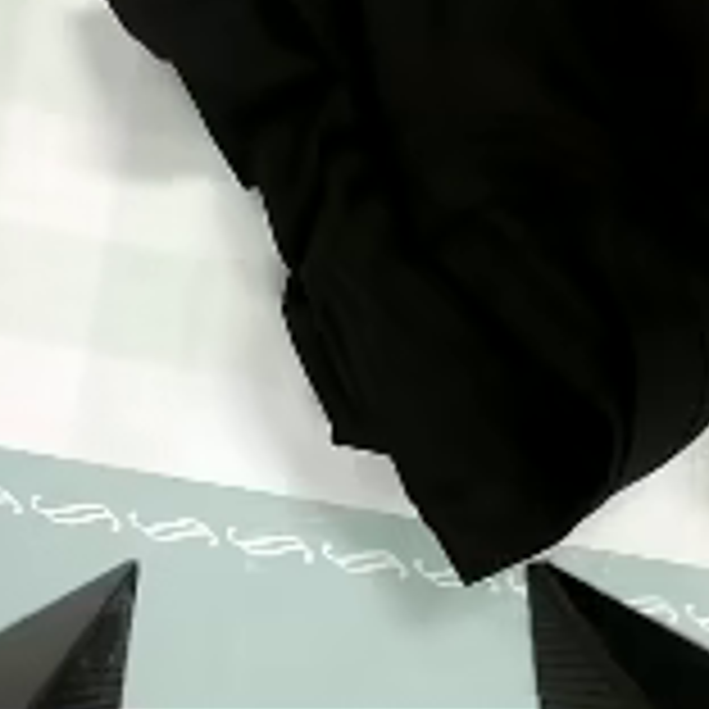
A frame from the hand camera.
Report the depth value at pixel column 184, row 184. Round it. 0.37 meters
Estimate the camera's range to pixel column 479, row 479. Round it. 0.33 meters
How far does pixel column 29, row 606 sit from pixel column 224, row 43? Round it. 0.21 meters
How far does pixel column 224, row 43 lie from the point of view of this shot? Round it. 0.35 meters
